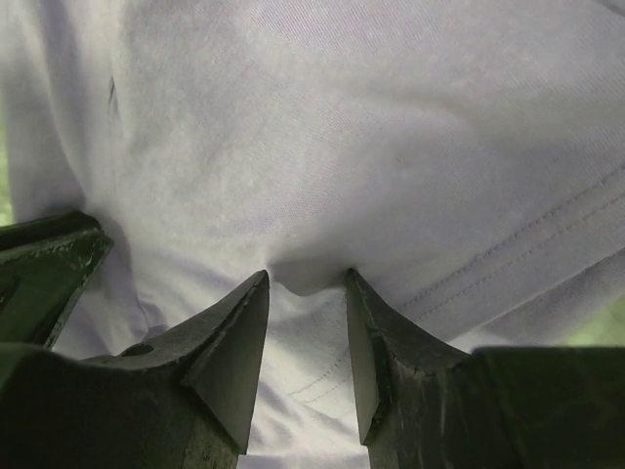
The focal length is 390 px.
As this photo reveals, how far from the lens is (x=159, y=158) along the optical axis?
0.499 ft

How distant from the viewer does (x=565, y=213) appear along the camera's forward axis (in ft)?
0.378

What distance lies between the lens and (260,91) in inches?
5.09

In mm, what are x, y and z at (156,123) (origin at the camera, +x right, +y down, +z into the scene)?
(-63, -42, 146)

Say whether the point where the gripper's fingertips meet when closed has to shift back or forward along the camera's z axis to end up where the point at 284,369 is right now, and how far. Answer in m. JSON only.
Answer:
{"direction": "forward", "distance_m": 0.031}

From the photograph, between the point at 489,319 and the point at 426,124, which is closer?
the point at 426,124

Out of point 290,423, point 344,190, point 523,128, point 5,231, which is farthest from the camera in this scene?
point 290,423

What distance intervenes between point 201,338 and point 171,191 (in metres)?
0.090

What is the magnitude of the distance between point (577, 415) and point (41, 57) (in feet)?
0.651

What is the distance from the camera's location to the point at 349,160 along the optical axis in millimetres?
125

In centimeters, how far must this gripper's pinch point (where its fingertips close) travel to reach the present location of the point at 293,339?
3.6

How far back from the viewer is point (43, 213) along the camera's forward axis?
0.605 feet

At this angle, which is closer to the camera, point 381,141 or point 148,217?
point 381,141

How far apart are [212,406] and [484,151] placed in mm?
100

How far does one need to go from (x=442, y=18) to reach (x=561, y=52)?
1.19 inches

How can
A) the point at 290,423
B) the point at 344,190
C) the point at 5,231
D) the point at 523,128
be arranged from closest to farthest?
the point at 523,128
the point at 344,190
the point at 5,231
the point at 290,423

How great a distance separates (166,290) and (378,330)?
13.1cm

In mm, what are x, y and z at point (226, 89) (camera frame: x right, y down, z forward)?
(-33, -50, 133)

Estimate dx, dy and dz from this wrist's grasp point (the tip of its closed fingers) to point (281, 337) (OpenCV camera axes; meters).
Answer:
(-0.012, 0.028, 0.022)

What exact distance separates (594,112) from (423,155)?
45 mm

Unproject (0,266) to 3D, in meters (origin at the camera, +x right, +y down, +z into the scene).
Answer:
(-0.121, 0.013, 0.144)

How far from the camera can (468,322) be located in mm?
138

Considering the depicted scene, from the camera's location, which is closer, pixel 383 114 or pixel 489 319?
pixel 383 114

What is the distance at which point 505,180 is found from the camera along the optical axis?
4.64 inches

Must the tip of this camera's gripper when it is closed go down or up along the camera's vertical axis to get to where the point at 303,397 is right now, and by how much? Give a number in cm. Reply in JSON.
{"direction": "down", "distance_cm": 6.2}

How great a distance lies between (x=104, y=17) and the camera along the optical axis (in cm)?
13.2

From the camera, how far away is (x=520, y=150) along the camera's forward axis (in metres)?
0.113
